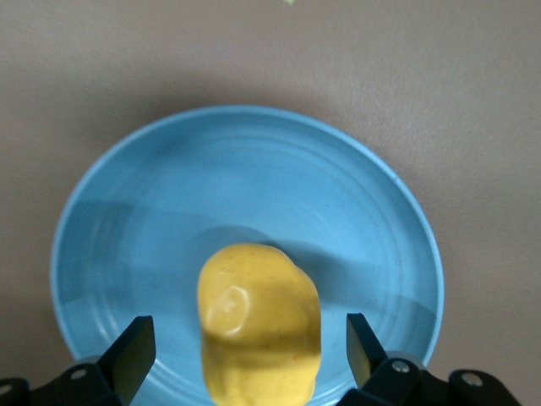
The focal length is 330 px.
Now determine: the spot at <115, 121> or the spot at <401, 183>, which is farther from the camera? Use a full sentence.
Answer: Depth comparison of the spot at <115, 121> and the spot at <401, 183>: the farther is the spot at <115, 121>.
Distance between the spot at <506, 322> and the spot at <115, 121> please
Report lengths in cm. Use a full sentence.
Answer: The spot at <506, 322> and the spot at <115, 121> are 23.9cm apart.
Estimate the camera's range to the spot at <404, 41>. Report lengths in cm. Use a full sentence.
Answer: Along the camera's viewing axis, the spot at <404, 41> is 15.1cm out.
